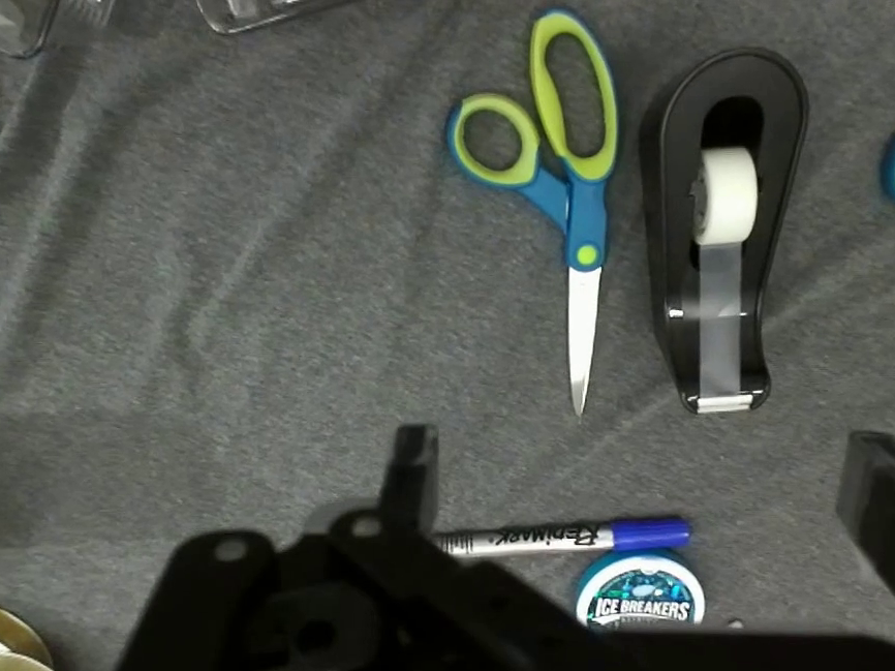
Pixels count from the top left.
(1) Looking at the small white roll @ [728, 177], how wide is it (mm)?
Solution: 27 millimetres
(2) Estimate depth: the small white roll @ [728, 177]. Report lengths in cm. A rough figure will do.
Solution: 33 centimetres
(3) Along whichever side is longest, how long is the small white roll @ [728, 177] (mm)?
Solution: 41 millimetres
